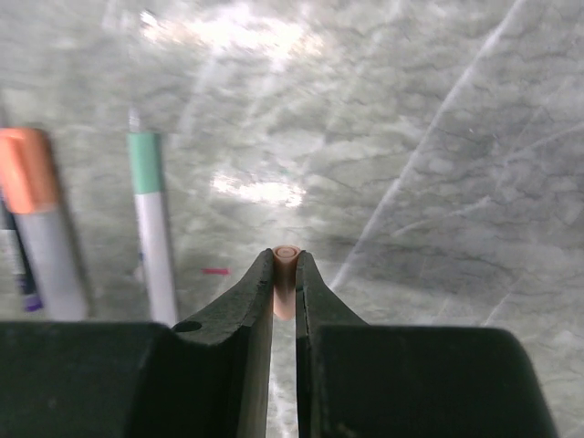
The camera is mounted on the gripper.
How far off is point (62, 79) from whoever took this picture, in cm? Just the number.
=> 18.5
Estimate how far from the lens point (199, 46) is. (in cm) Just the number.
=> 16.6
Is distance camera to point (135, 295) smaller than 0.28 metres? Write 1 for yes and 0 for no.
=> 1
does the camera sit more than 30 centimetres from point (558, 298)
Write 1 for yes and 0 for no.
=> 0
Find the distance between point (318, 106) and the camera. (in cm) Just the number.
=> 16.4
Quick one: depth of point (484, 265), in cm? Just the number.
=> 17.1
